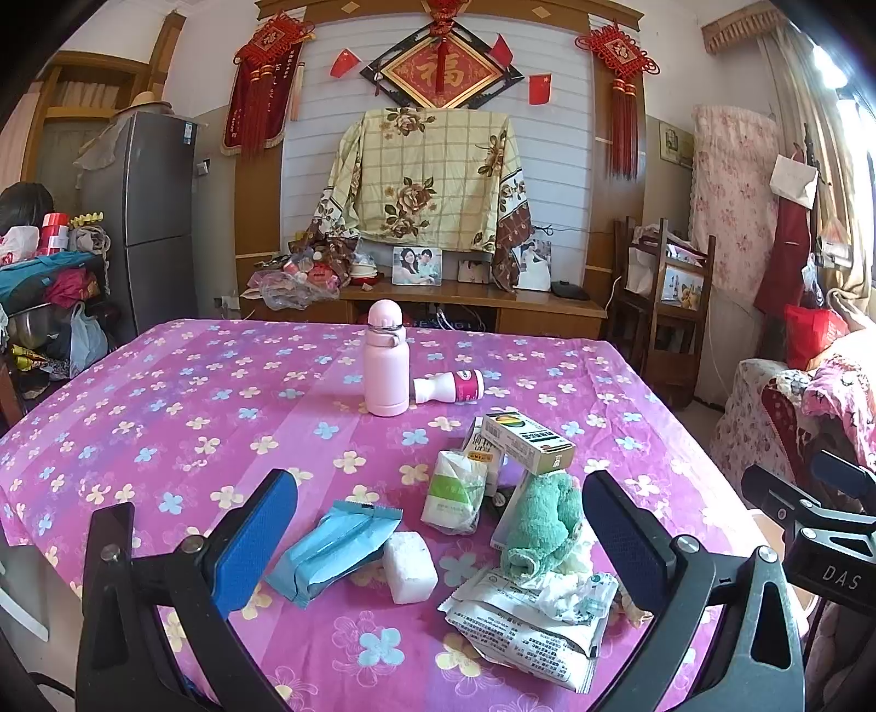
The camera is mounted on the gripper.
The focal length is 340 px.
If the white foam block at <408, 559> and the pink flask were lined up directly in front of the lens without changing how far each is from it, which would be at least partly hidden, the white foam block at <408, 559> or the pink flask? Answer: the pink flask
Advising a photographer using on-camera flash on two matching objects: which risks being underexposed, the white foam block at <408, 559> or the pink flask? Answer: the pink flask
